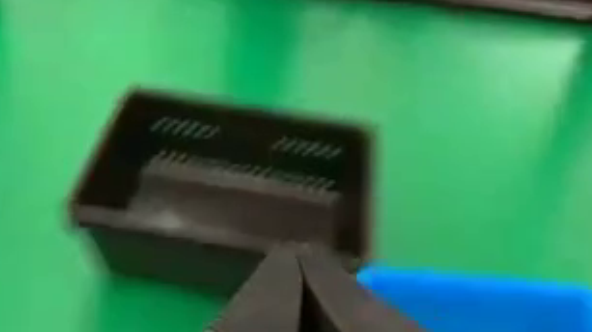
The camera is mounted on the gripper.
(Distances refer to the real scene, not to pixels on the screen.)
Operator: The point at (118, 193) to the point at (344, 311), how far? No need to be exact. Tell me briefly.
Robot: About 31 centimetres.
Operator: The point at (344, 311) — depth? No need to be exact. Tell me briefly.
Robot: The depth is 8 centimetres.
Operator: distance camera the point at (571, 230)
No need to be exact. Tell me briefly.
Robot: 43 centimetres from the camera.
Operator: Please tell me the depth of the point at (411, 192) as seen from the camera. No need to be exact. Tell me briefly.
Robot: Maybe 44 centimetres.
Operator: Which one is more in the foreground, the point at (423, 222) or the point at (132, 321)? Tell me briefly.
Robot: The point at (132, 321) is closer.
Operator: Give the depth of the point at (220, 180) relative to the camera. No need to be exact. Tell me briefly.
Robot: Close to 41 centimetres.
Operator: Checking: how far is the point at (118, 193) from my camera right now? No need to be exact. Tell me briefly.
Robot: The depth is 37 centimetres.
